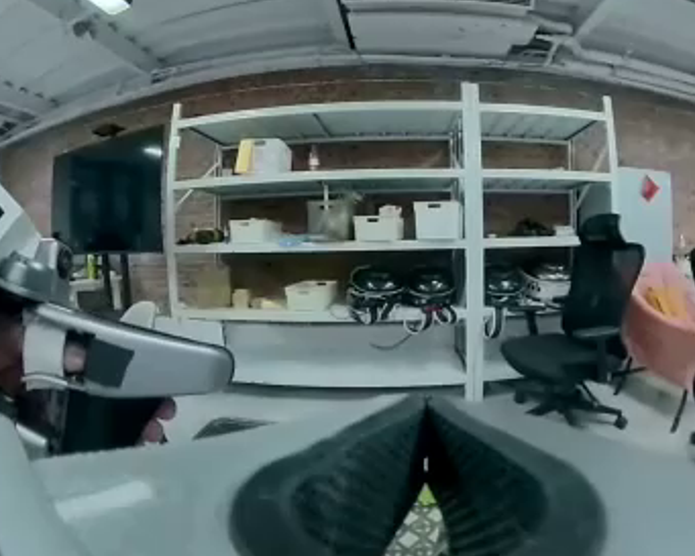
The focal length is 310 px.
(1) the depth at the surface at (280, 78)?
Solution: It's 2.45 m away.
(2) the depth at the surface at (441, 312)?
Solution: It's 1.71 m away.
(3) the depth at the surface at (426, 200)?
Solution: It's 2.28 m away.
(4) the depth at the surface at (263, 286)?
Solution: It's 2.65 m away.
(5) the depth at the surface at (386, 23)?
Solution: It's 1.74 m away.
